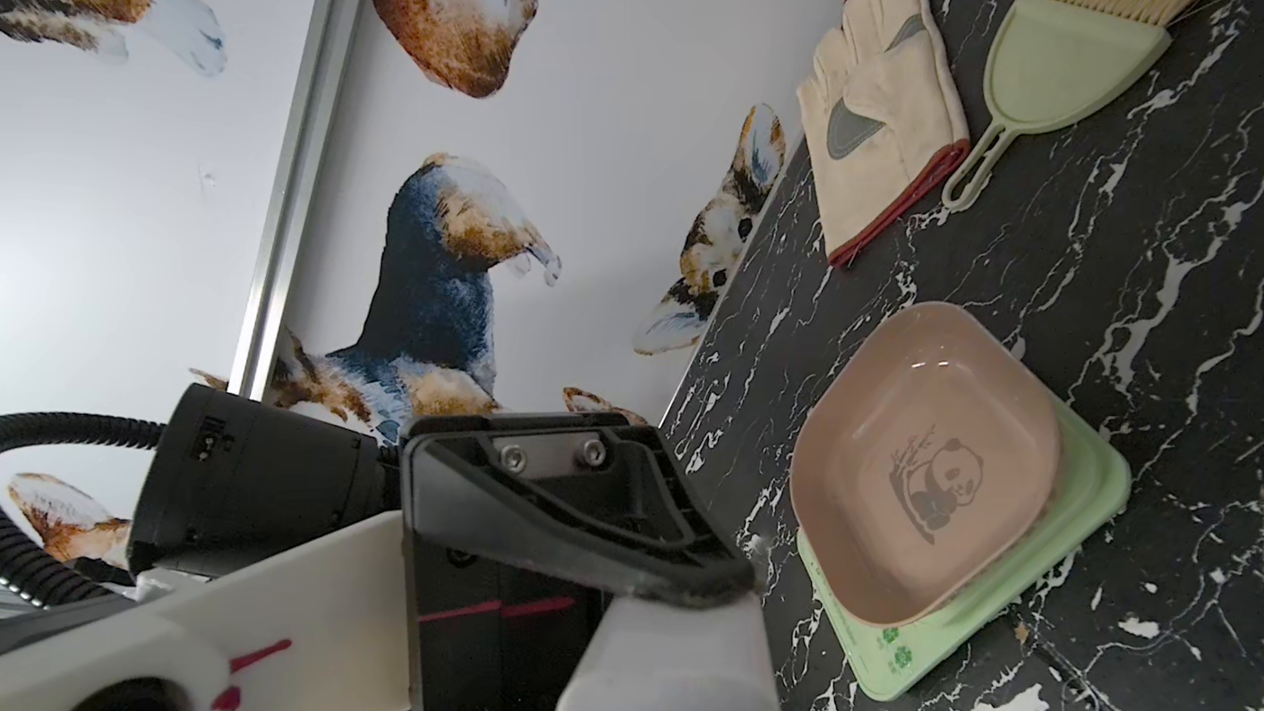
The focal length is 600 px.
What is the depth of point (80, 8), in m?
0.467
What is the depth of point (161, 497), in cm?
16.3
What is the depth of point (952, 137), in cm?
41.7
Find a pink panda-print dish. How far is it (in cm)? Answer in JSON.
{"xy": [875, 422], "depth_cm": 36.6}
